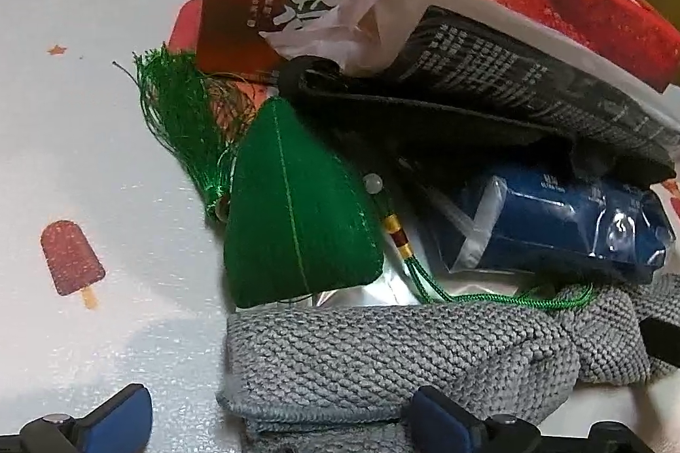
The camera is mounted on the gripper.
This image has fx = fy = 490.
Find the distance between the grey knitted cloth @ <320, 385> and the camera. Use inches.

Its depth is about 5.4 in.

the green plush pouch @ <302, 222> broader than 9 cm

no

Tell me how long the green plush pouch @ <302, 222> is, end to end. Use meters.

Around 0.067 m long.

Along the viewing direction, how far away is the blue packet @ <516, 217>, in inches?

The blue packet @ <516, 217> sits about 6.4 in away.

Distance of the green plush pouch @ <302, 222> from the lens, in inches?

The green plush pouch @ <302, 222> sits about 6.1 in away.

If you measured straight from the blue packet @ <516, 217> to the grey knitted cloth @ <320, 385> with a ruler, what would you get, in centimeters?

The distance is about 9.6 cm.

